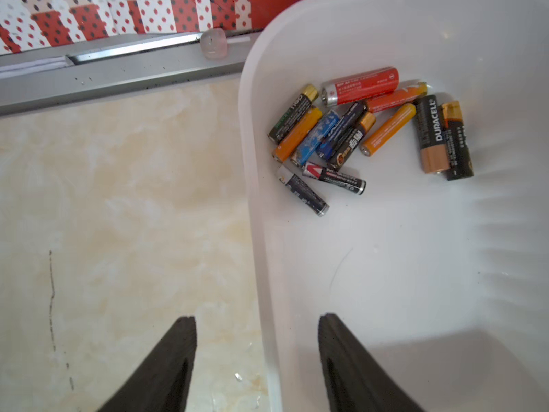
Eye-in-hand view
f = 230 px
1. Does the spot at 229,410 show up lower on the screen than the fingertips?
yes
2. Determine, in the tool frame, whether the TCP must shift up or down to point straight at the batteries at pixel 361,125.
up
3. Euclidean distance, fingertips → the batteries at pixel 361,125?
13.9 cm
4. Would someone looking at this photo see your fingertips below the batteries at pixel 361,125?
yes
